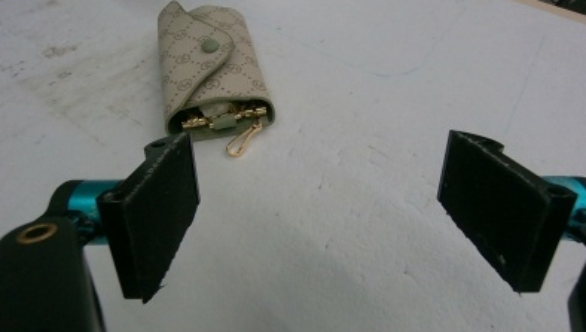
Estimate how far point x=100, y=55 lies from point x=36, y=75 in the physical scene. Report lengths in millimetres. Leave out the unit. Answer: 41
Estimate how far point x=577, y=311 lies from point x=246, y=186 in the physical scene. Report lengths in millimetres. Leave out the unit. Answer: 135
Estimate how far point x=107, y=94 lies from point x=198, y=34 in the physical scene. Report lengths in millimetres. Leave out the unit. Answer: 70
